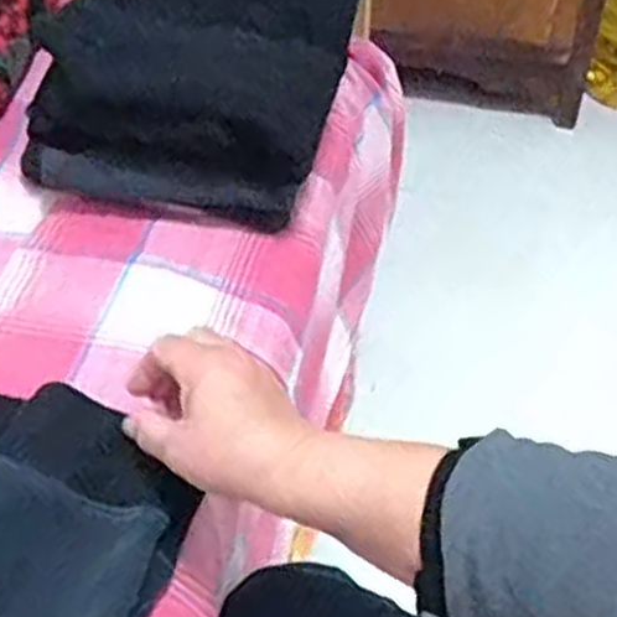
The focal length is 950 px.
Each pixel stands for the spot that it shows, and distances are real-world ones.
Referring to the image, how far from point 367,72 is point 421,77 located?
0.917 metres

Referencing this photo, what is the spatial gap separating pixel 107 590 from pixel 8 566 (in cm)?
5.1

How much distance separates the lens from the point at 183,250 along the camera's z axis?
0.698 m

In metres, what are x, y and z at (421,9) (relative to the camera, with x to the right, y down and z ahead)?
(0.198, -0.522, 1.654)

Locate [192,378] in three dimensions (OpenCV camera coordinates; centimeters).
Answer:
(-6.1, 3.7, 50.2)

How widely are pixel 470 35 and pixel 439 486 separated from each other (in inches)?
53.10

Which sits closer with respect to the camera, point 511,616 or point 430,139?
point 511,616

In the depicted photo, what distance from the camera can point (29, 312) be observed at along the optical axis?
2.139ft

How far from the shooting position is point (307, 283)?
0.730 m

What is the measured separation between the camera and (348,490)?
0.436 meters

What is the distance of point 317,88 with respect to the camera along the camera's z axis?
731 millimetres

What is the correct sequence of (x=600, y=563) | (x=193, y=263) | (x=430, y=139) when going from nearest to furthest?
(x=600, y=563) < (x=193, y=263) < (x=430, y=139)

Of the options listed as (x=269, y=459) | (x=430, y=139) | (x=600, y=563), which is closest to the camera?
(x=600, y=563)

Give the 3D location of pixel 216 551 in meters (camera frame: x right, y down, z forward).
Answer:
(-0.055, 0.145, 0.569)

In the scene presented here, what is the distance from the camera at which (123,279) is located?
26.47 inches

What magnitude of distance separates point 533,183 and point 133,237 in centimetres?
123.8

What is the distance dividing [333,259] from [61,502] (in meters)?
0.369

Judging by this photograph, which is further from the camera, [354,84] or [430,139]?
[430,139]

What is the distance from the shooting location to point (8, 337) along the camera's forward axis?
2.084ft

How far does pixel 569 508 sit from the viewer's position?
384mm

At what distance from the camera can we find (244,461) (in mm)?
463

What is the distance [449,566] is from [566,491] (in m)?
0.059
